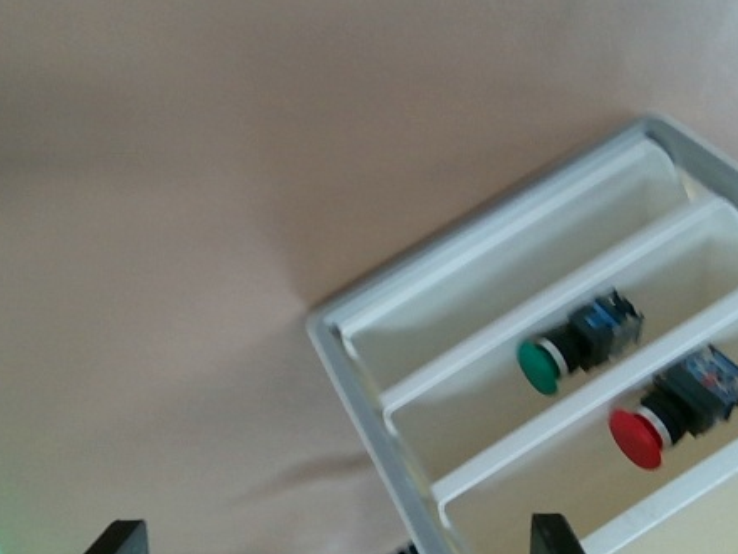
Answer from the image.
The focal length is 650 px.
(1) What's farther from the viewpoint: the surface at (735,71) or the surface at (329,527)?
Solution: surface at (329,527)
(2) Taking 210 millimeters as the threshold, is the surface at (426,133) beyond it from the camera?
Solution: yes
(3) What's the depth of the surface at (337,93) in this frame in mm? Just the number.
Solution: 346
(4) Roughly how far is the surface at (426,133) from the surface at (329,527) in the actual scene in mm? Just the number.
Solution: 482
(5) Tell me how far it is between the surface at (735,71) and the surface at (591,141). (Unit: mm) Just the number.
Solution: 123
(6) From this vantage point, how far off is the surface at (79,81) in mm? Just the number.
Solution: 290
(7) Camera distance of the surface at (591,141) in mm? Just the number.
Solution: 446
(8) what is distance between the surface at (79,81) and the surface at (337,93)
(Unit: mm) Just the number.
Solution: 125
